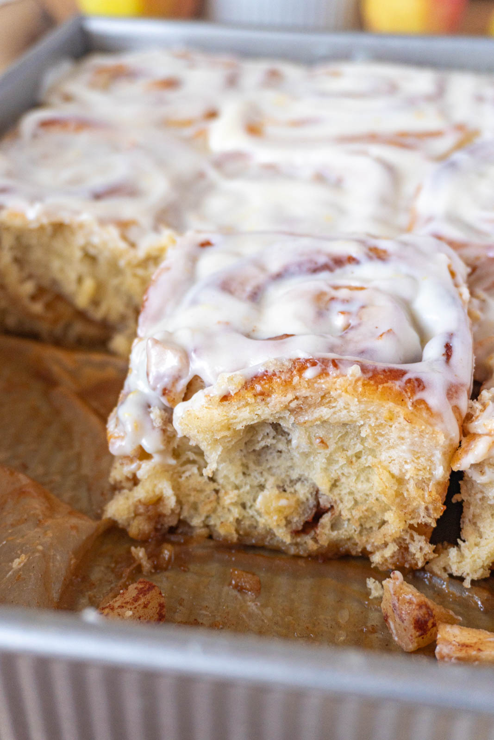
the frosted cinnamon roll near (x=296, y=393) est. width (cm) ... 7.1
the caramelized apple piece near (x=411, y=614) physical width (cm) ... 1.0
